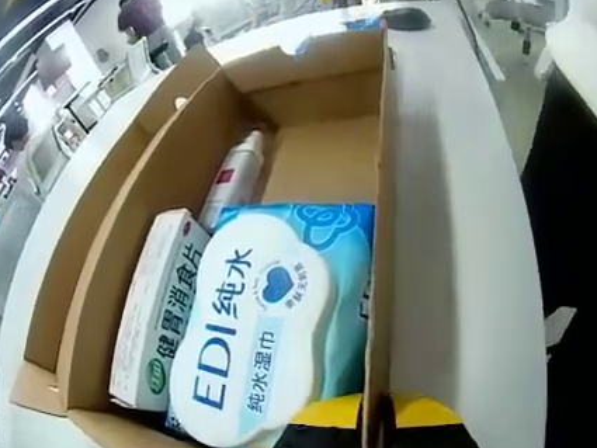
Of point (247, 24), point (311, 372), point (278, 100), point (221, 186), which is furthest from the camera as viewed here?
point (247, 24)

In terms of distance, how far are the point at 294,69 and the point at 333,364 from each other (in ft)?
0.773

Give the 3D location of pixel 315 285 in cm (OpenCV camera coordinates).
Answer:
(0.7, 2.5, 12.0)

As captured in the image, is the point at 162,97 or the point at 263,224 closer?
the point at 263,224

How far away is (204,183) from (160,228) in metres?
0.069

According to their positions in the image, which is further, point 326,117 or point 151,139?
point 151,139

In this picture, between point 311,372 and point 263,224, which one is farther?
point 263,224

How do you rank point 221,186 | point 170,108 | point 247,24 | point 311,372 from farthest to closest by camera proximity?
point 247,24
point 170,108
point 221,186
point 311,372

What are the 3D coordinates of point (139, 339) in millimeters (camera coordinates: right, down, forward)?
(-88, 55, 134)

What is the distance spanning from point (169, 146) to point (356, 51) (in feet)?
0.528

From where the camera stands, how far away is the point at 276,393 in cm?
10.0

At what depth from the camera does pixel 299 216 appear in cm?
15.3

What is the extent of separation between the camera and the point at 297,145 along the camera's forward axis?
27.4 centimetres

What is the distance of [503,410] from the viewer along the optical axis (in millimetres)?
106

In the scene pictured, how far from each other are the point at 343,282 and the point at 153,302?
0.103 metres

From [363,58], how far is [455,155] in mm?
113

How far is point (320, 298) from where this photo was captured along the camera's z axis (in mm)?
116

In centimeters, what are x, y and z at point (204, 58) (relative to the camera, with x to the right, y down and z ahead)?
(-10.2, -16.4, 25.4)

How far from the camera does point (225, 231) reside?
156 millimetres

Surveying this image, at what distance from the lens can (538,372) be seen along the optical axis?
108 millimetres

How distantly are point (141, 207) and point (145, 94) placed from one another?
762 millimetres

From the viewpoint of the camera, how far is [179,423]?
117mm

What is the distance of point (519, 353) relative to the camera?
4.71 inches
